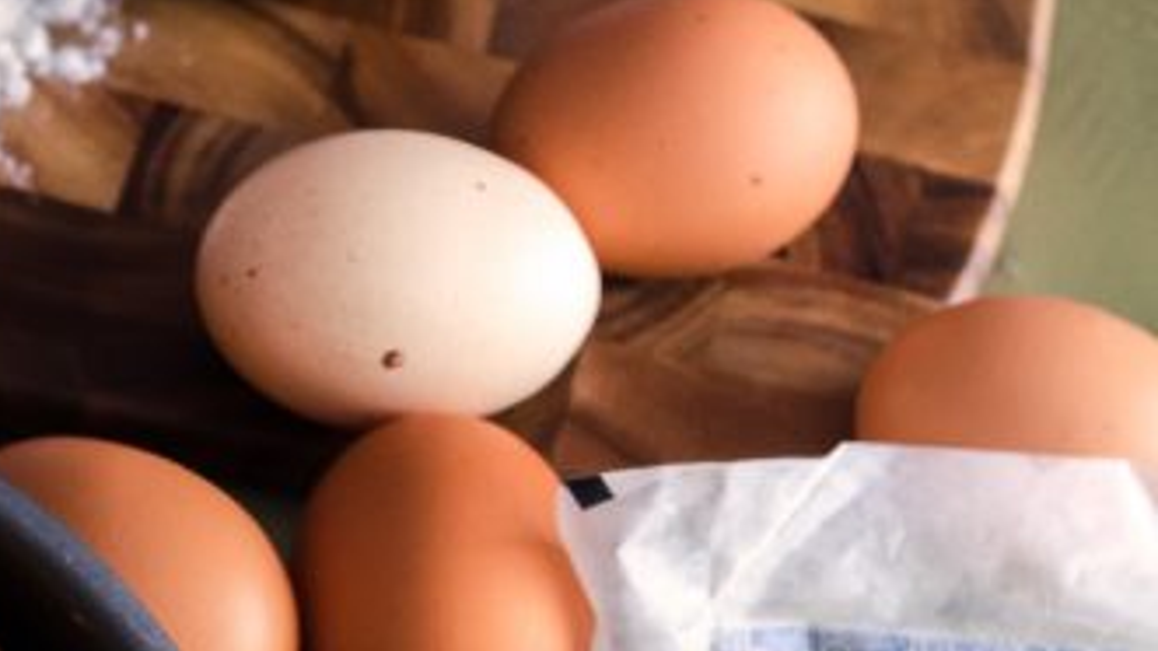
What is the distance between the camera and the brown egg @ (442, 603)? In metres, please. About 0.670 metres from the camera.
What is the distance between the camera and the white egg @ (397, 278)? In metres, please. About 0.692 metres from the camera.
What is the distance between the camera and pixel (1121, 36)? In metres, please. About 0.796 metres from the camera.
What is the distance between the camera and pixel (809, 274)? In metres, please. About 0.738 metres from the camera.
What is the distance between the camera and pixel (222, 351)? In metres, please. About 0.715 metres from the camera.
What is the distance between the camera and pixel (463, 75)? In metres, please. About 0.757 metres from the camera.
